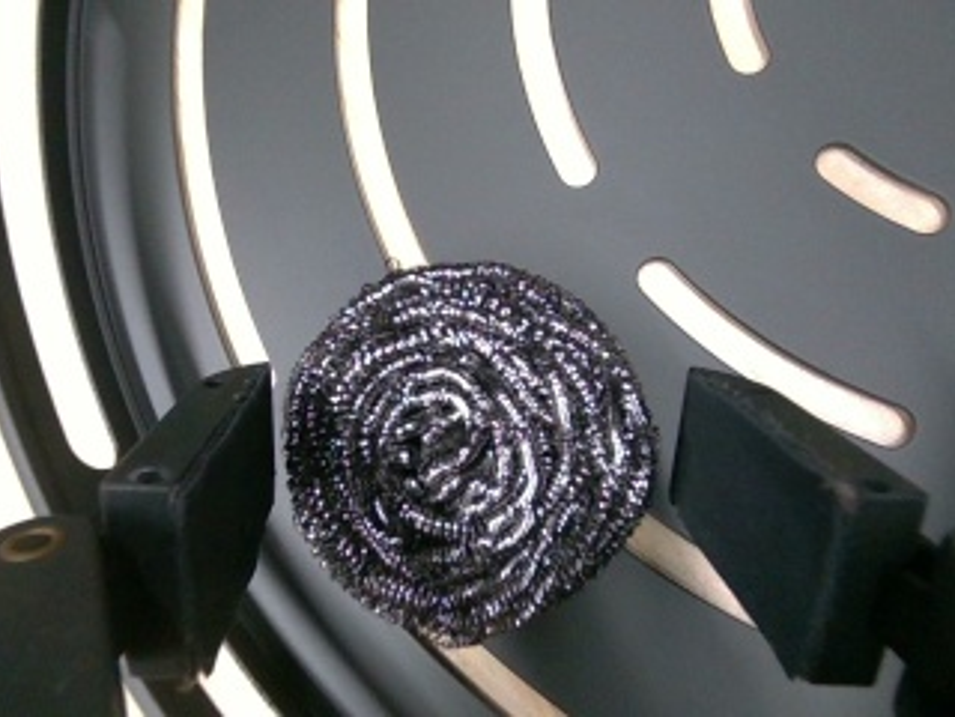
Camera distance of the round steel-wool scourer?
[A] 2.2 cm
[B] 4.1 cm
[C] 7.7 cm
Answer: [C] 7.7 cm
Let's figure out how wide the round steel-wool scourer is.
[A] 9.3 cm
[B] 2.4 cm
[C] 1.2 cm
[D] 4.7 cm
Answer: [D] 4.7 cm
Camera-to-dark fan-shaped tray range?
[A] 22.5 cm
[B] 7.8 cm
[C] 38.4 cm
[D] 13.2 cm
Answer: [D] 13.2 cm
